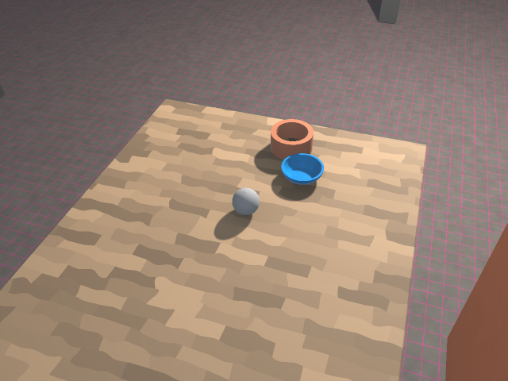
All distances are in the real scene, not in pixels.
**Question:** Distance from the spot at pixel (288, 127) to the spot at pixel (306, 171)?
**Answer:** 0.140 m.

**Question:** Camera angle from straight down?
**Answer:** 46 deg.

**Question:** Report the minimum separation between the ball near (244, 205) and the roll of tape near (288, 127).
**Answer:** 0.160 m.

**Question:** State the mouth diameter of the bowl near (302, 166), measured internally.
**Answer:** 0.085 m.

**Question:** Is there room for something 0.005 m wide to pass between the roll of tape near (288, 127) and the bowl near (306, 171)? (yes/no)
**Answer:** Yes.

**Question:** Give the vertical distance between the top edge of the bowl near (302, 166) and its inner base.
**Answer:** 0.025 m.

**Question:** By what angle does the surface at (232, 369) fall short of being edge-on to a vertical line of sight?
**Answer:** 90 deg.

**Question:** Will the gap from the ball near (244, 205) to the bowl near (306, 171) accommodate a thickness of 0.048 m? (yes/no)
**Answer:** Yes.

